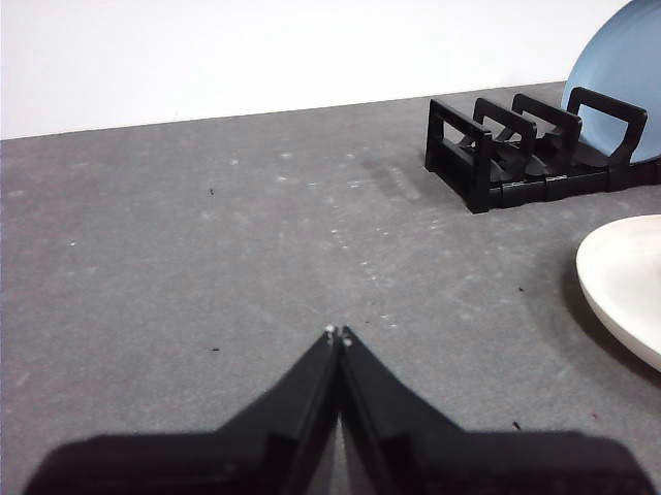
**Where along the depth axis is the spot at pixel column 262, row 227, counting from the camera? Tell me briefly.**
43.3 cm or so.

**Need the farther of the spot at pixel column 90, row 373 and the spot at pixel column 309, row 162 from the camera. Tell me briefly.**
The spot at pixel column 309, row 162 sits farther back.

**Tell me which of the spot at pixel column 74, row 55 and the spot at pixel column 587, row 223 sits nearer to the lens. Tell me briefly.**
The spot at pixel column 587, row 223, I think.

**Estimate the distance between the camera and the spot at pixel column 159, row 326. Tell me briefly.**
It's about 32.1 cm away.

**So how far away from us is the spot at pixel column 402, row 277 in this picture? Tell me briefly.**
It's roughly 36.2 cm from the lens.

